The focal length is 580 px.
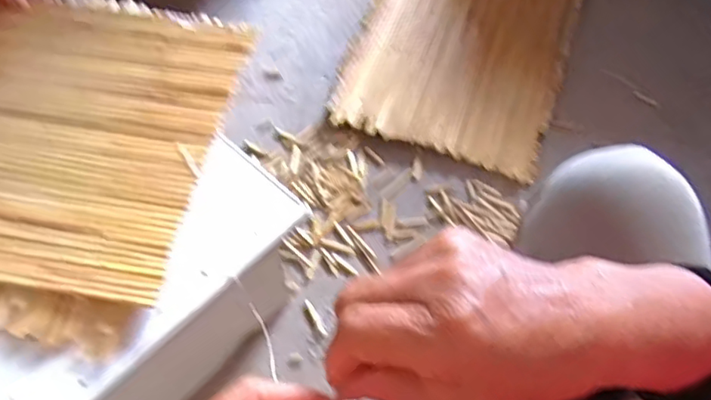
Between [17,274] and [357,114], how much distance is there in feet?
1.982

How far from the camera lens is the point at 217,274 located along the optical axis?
64.0cm

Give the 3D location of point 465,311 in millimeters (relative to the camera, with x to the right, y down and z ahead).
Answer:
(39, 40, 201)

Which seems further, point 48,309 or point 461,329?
point 48,309

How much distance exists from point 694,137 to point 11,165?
112.9cm

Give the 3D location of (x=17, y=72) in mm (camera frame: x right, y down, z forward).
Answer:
(-435, -163, 760)

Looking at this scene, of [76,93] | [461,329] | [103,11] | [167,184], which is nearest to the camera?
[461,329]

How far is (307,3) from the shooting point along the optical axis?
123.8 cm

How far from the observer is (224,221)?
0.659 meters

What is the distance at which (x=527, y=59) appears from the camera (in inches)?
46.03

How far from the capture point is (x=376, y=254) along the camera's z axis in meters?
0.935

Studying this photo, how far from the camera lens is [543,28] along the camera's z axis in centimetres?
120.1

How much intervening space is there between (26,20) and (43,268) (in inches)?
15.79

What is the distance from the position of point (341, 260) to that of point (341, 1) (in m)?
0.624

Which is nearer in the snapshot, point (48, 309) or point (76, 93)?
point (48, 309)

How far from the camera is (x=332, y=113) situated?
1058 millimetres

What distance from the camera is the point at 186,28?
812mm

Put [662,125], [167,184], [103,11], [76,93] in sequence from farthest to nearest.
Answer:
[662,125], [103,11], [76,93], [167,184]

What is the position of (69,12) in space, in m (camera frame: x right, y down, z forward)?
(-0.402, -0.263, 0.833)

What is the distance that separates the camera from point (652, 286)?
0.837 ft

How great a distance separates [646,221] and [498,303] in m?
0.296

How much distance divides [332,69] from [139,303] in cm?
69.4

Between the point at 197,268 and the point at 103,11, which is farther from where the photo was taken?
the point at 103,11
